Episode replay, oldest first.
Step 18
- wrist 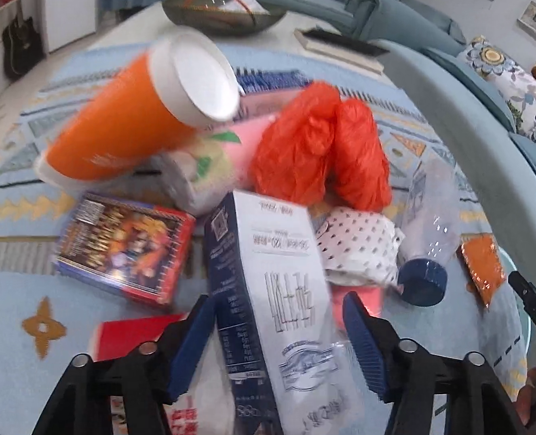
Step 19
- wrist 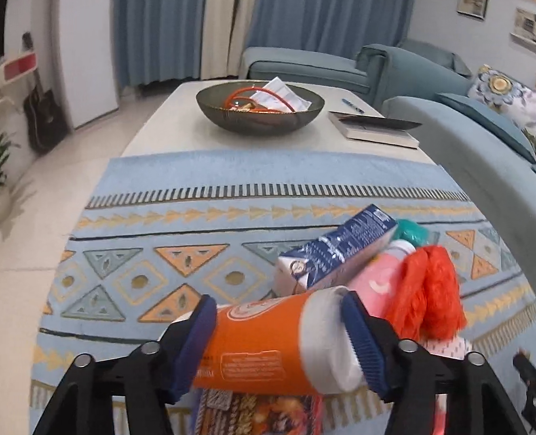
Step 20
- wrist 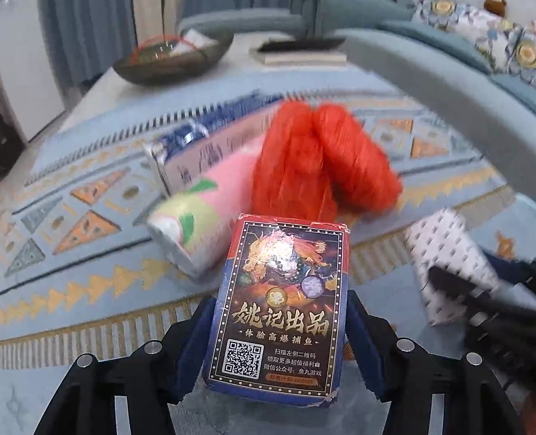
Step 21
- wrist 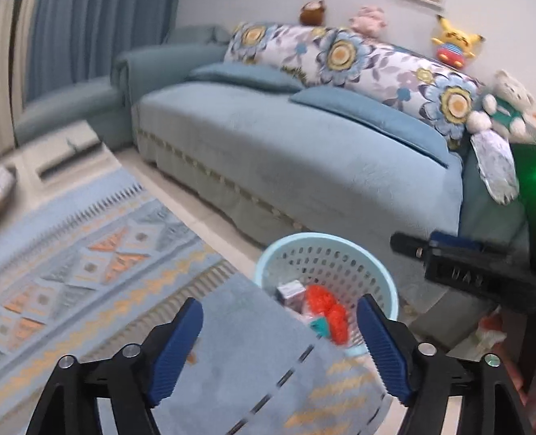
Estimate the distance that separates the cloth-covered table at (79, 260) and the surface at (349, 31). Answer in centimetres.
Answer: The estimated distance from the surface at (349, 31) to the cloth-covered table at (79, 260) is 136.9 cm.
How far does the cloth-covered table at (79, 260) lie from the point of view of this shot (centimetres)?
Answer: The estimated depth of the cloth-covered table at (79, 260) from the camera is 30.3 cm.
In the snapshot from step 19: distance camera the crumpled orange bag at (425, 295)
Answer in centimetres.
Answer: The z-distance from the camera to the crumpled orange bag at (425, 295) is 16.7 cm.
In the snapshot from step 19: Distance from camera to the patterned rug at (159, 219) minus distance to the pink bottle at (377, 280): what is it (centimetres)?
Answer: Compared with the pink bottle at (377, 280), the patterned rug at (159, 219) is farther from the lens by 10.4 cm.
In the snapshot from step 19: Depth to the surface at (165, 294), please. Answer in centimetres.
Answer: The surface at (165, 294) appears at a camera distance of 21.9 cm.
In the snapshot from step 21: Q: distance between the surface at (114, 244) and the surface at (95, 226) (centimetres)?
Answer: A straight line from the surface at (114, 244) to the surface at (95, 226) would be 7.0 cm long.
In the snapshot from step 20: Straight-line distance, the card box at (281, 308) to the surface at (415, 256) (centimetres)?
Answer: The distance of the card box at (281, 308) from the surface at (415, 256) is about 13.2 cm.
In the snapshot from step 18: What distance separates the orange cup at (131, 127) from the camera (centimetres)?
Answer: The depth of the orange cup at (131, 127) is 9.4 cm.
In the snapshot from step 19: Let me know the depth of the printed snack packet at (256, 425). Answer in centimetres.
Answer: The distance between the lens and the printed snack packet at (256, 425) is 12.6 cm.
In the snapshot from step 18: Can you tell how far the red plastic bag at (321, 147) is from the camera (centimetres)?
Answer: Along the camera's viewing axis, the red plastic bag at (321, 147) is 16.3 cm out.
